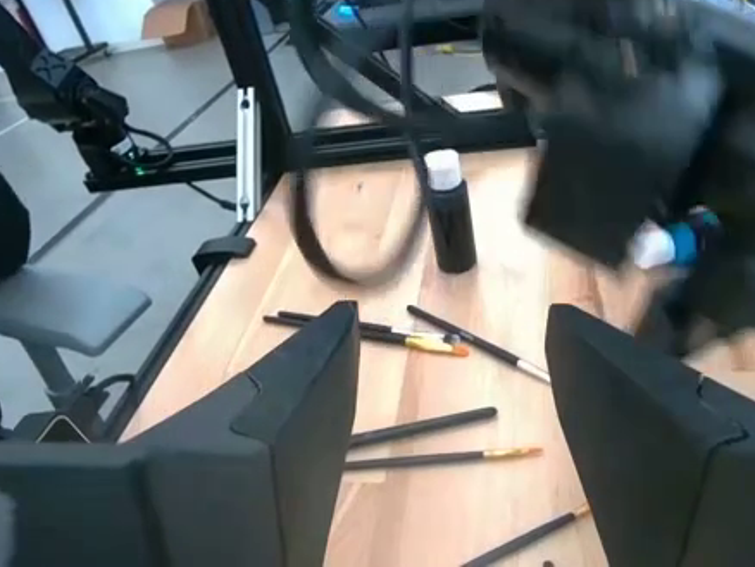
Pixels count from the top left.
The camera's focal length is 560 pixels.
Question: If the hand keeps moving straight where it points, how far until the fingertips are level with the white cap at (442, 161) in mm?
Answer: 319

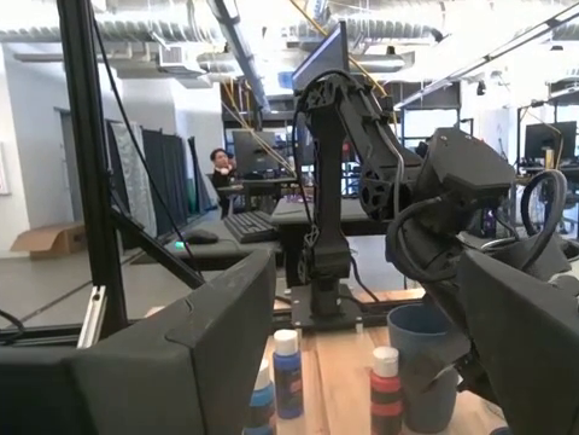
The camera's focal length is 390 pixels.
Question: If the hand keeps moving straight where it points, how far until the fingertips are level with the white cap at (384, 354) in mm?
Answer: 234

